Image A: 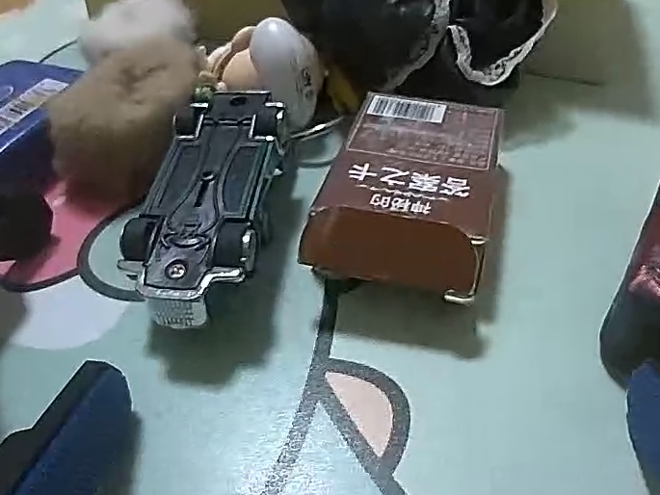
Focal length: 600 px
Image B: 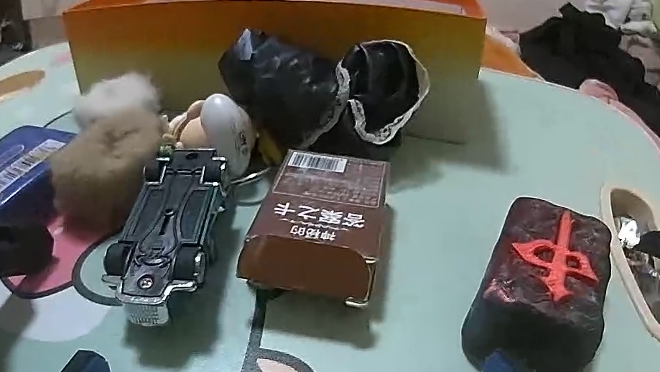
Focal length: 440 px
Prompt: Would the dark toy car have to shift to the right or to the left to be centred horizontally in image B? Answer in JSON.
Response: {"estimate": "right"}

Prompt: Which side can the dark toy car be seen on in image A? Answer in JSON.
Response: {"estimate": "left"}

